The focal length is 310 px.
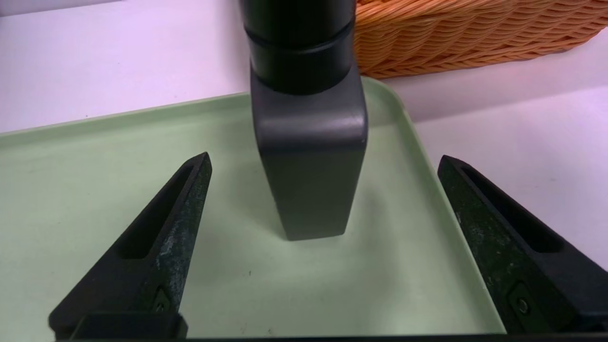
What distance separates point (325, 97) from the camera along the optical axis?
93 mm

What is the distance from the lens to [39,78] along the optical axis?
255mm

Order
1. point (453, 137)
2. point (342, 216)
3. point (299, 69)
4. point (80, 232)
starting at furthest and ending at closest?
point (453, 137)
point (80, 232)
point (342, 216)
point (299, 69)

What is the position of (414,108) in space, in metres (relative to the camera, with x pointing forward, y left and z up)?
(0.227, -0.082, 0.048)

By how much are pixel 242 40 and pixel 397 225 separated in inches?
8.13

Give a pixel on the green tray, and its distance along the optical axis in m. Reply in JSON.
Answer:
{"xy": [95, 199], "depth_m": 0.194}

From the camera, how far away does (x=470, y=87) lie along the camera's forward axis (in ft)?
0.771

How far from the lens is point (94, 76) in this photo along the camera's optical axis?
0.836 feet

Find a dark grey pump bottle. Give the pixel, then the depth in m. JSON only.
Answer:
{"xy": [308, 156], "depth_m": 0.095}

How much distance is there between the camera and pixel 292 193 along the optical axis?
11.7 centimetres

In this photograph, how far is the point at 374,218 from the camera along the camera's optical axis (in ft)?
0.598

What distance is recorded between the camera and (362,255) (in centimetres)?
17.2

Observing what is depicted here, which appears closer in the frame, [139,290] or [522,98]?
[139,290]

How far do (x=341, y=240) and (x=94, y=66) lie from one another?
0.835 ft

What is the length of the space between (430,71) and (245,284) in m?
0.205

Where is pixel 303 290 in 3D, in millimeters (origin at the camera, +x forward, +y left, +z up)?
(163, 0, -63)

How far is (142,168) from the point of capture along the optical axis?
0.672 ft

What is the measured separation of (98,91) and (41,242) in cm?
12.5

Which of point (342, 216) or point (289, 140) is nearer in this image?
point (289, 140)
